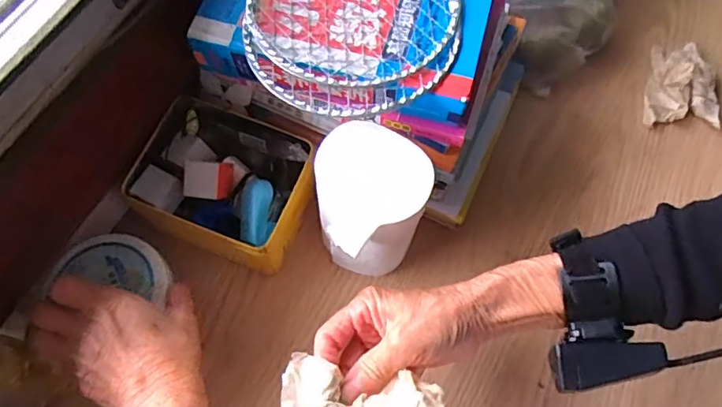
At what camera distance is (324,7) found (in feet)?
1.30

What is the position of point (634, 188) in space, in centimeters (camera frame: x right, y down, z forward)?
(28.0, -1.6, 53.2)

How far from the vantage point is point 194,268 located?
47.7 centimetres

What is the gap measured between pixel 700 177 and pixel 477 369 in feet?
1.03

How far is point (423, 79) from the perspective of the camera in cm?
37.1

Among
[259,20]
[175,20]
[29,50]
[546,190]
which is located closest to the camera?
[29,50]

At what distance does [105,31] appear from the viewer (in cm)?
35.5

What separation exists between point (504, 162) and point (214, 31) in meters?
0.31

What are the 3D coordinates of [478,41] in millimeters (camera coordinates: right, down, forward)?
(88, -121, 389)

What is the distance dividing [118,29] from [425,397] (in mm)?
325

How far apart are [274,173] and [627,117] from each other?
38.1 centimetres

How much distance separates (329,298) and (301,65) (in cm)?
21.3

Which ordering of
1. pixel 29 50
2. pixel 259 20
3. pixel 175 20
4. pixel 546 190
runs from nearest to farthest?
pixel 29 50, pixel 259 20, pixel 175 20, pixel 546 190

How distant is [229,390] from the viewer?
442 mm

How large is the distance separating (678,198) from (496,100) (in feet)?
0.70

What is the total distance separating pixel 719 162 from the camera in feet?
1.78

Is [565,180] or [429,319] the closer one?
[429,319]

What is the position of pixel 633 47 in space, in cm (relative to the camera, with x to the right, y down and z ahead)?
(31.1, -17.8, 59.4)

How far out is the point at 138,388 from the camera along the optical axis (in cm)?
31.7

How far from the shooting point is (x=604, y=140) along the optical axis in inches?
21.50

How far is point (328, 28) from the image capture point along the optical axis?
1.278 feet

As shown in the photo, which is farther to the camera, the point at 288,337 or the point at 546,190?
the point at 546,190

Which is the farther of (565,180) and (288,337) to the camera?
(565,180)
